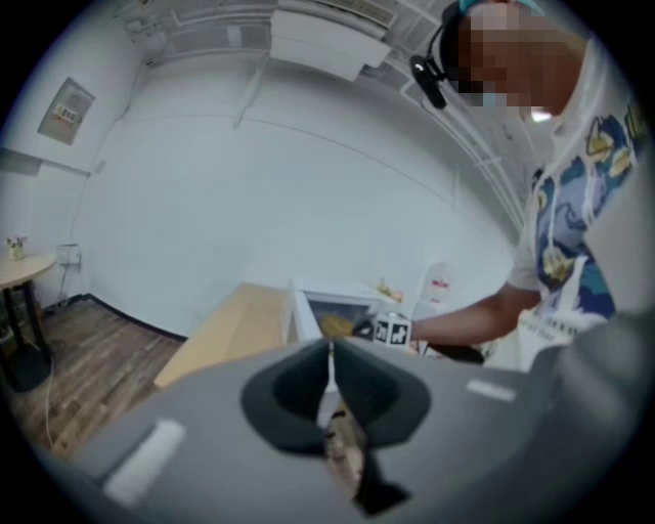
Q: Which one's further back, the spot at pixel (333, 308) or the surface at (204, 235)? Use a full sentence.
A: In this photo, of the spot at pixel (333, 308) and the surface at (204, 235), the more distant one is the surface at (204, 235).
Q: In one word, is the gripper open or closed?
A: Closed
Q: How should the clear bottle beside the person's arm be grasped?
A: Gently, around its sides
Q: Which is more close to camera, the surface at (256, 167) or the surface at (466, 249)? Use a full sentence.
A: Depth-wise, of the surface at (256, 167) and the surface at (466, 249), the nearer is the surface at (256, 167).
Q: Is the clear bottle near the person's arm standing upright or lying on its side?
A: Standing upright
Q: In three-dimensional space, how far apart are the surface at (466, 249) and the spot at pixel (333, 308)? Use a full sentence.
A: The real-world distance between the surface at (466, 249) and the spot at pixel (333, 308) is approximately 2.31 m.
